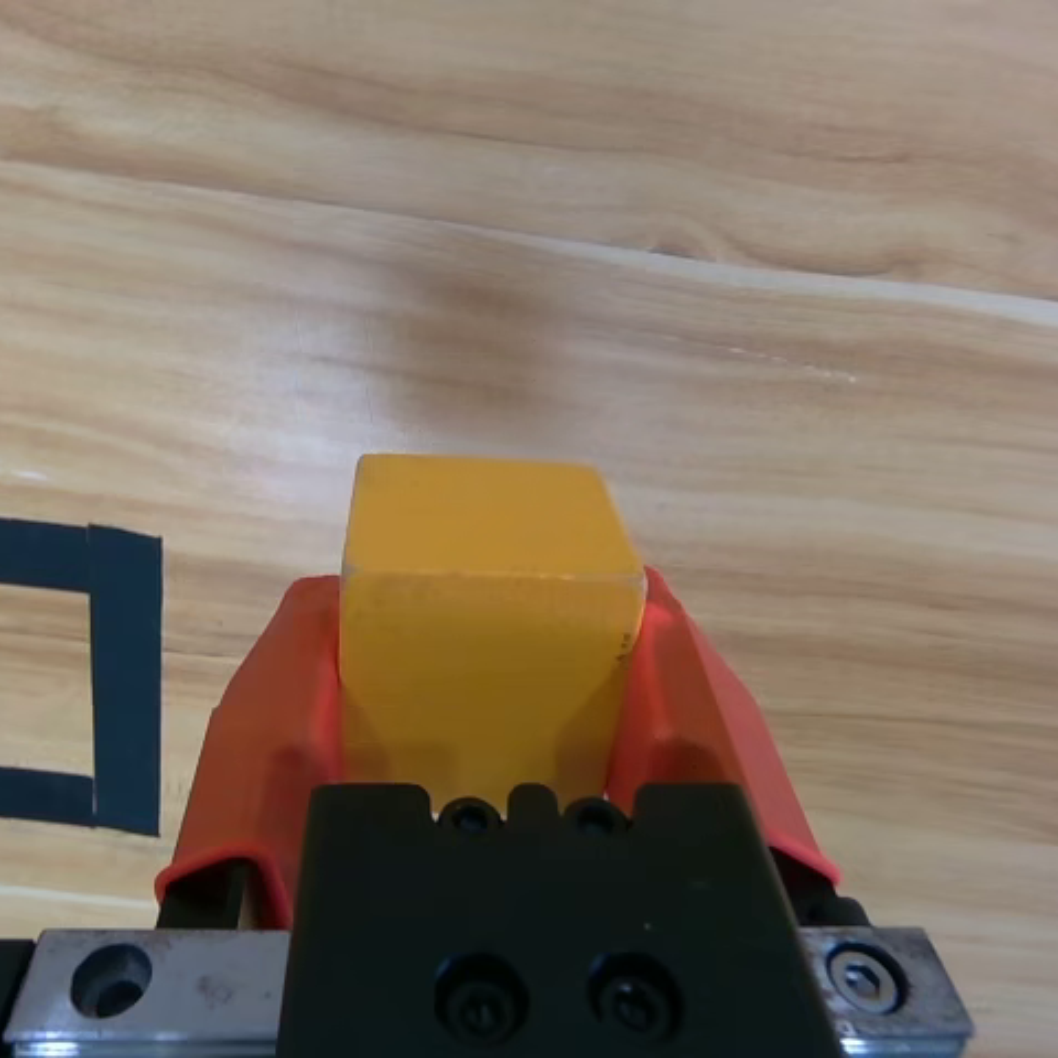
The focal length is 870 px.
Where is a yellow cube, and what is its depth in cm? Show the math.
Position in the image: (490, 571)
Opposite edges: (339, 626), (634, 640)
Apparent size = √((634 - 339)² + (640 - 626)²) = 295 px
True size ≈ 4.0 cm
Distance from the camera = focal length × true size / apparent size = 870 × 4.0 / 295 = 11.8 cm
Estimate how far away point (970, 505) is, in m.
0.221
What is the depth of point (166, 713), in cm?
25.0
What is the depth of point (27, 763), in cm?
25.8
